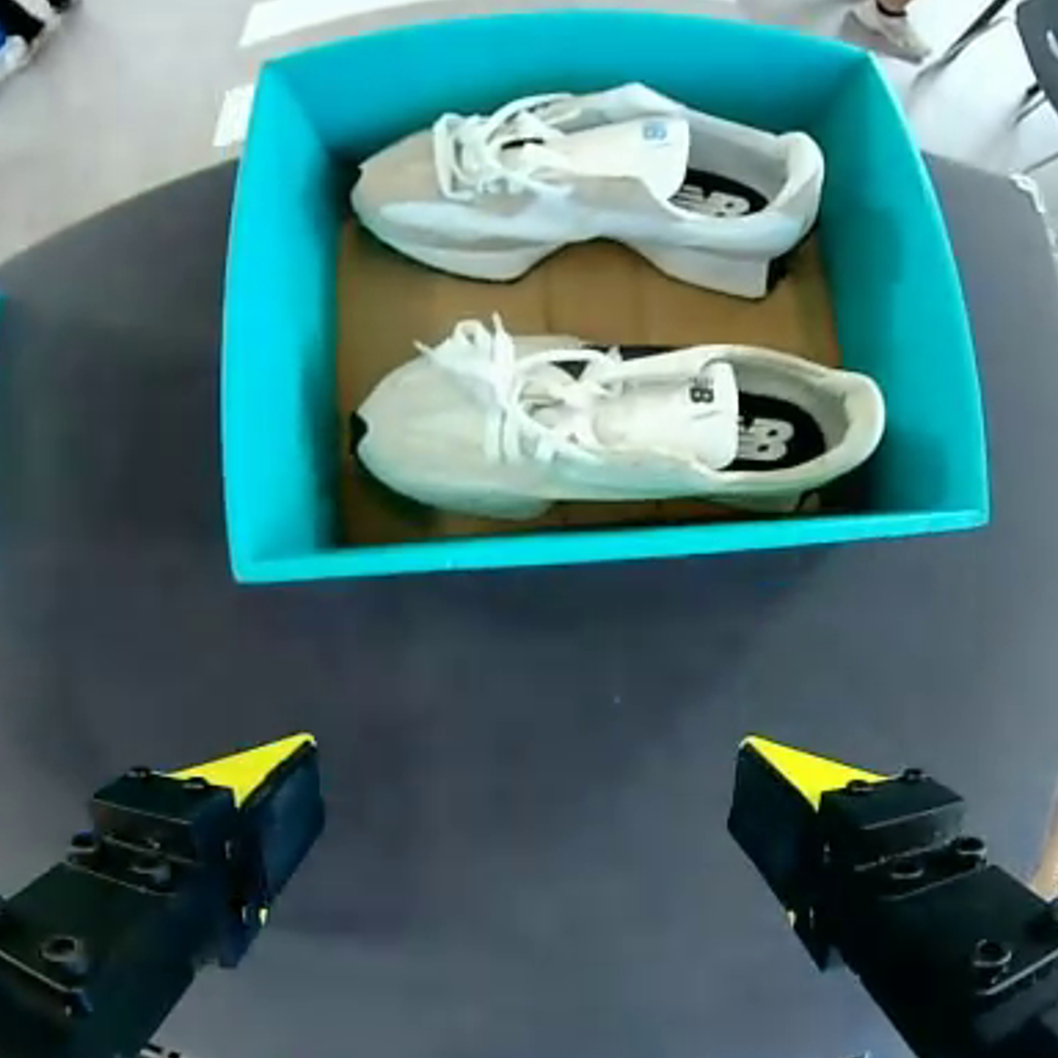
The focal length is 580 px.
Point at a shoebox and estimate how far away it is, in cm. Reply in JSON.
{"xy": [329, 312], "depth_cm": 35.2}
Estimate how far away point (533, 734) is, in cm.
38.2
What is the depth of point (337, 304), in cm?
36.5
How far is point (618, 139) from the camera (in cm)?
25.3
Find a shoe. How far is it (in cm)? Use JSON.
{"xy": [475, 196], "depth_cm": 28.1}
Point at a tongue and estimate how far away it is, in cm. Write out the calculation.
Pixel: (684, 417)
Edges: (596, 416), (737, 416)
Span in the image = 737 - 596 = 141 px
Real span ≈ 6.6 cm
Depth = focal length * real span / span in the image = 580 * 6.6 / 141 = 27.1 cm
